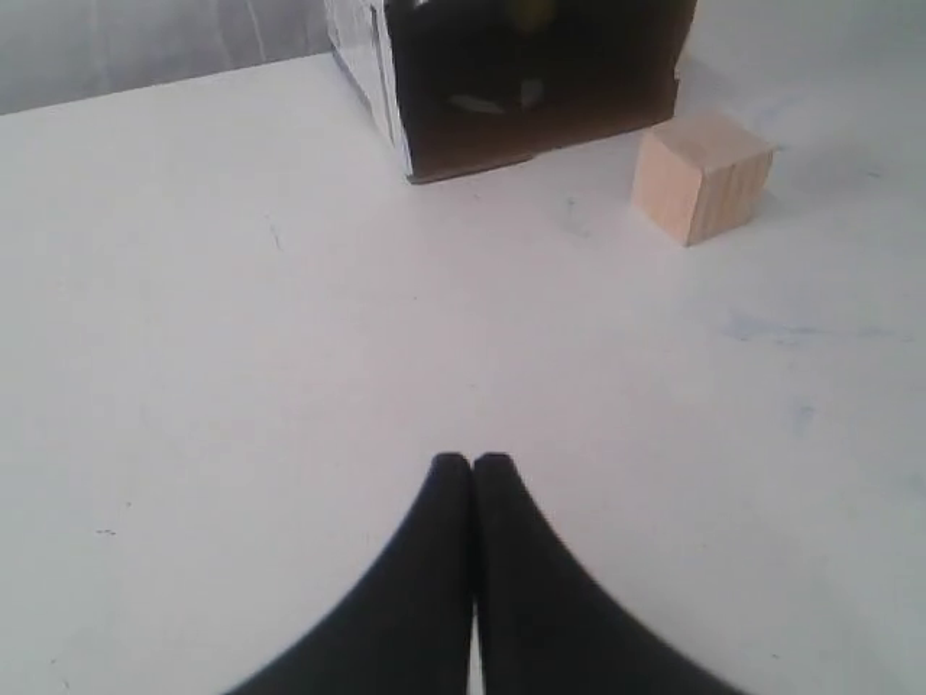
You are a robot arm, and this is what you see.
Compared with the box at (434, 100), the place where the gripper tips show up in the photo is lower.
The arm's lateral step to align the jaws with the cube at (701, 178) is 14.9 cm to the right.
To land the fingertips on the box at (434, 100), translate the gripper 2.1 cm to the left, 3.6 cm up and 44.2 cm forward.
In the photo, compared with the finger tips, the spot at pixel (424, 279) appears higher.
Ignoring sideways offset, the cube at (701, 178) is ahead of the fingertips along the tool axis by 35.1 cm.
